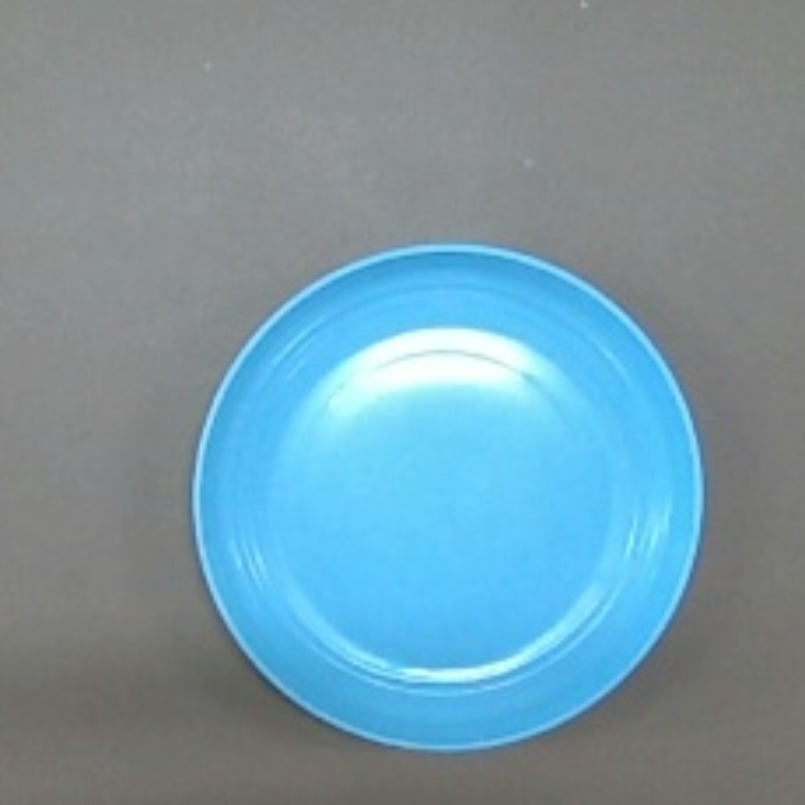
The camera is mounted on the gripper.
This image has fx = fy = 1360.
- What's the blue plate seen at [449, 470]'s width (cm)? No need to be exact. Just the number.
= 20
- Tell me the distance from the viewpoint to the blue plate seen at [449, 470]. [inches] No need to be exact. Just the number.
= 21
